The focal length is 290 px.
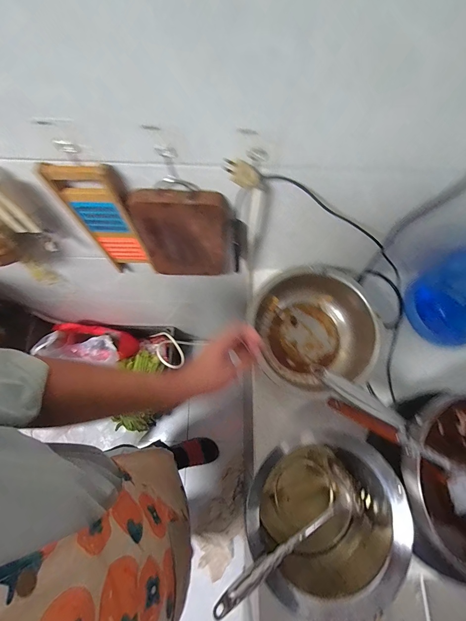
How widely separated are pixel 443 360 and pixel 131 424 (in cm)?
110.0

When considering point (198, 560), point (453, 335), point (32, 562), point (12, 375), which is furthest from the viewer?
point (198, 560)

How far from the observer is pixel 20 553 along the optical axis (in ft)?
0.69

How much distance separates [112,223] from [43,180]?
0.12 metres

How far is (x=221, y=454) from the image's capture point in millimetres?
1410

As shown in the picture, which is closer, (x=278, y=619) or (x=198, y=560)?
(x=278, y=619)

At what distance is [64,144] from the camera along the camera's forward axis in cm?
41.1

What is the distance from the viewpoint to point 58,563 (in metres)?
0.23

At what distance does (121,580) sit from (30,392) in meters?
0.23

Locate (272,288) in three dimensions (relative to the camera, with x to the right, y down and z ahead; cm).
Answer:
(9.0, -5.0, 66.2)

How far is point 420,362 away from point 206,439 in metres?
1.01

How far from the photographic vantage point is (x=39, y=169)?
441mm

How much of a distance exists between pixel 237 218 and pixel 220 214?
0.105 feet

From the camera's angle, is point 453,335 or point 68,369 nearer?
point 68,369

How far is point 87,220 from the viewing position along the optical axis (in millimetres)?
545

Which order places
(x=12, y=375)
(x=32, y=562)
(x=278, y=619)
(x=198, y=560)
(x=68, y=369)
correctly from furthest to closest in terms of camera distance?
(x=198, y=560) > (x=278, y=619) > (x=68, y=369) > (x=12, y=375) > (x=32, y=562)

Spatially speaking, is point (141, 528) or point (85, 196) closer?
point (141, 528)

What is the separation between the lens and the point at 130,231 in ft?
1.92

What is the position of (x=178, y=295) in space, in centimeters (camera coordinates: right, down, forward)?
(-23.0, -6.2, 123.4)

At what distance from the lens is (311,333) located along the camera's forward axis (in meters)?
0.72

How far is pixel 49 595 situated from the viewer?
8.30 inches

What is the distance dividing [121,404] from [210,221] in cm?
33.9

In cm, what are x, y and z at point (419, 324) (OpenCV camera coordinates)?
(45.8, 3.3, 71.4)
